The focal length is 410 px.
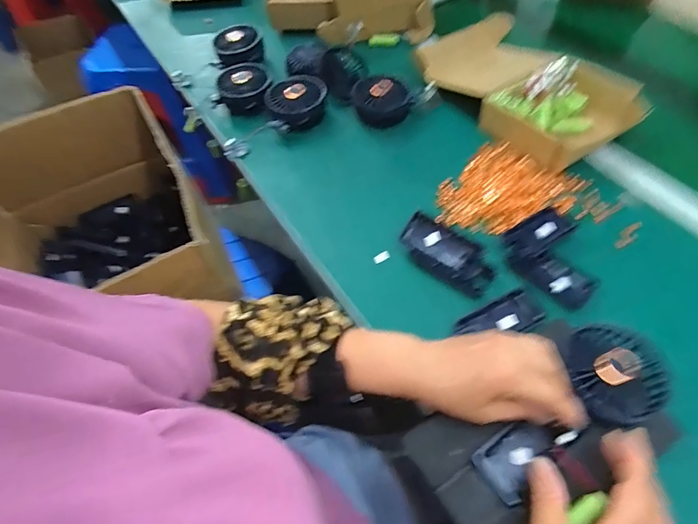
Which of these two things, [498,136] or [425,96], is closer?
[498,136]

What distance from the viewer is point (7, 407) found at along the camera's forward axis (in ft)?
0.584

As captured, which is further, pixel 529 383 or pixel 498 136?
pixel 498 136

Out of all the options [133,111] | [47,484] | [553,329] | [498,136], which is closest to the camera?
[47,484]

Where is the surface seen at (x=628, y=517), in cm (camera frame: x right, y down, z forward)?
(18.2, 16.6, 26.3)

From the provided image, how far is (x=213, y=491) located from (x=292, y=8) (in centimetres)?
78.1

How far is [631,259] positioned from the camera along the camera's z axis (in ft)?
1.498

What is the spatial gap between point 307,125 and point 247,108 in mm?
106

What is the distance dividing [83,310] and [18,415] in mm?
78

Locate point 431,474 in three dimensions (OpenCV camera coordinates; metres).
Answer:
(0.070, 0.177, 0.346)

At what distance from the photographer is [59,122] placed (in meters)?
0.605

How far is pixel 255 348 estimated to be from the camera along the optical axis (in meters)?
0.352

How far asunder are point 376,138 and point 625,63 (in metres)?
0.662

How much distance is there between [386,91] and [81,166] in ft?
1.612

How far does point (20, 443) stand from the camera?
17.6cm

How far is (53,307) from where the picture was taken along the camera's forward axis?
0.754ft

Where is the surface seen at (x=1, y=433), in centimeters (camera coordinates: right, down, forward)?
(-13.8, 6.8, 17.3)

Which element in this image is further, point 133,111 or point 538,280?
point 133,111

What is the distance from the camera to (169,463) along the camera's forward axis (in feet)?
0.709

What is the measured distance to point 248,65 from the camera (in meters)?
0.670

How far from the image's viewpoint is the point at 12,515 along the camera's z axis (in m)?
0.160

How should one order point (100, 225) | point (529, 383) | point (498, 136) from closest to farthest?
point (529, 383) → point (498, 136) → point (100, 225)

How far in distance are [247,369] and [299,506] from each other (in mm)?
117
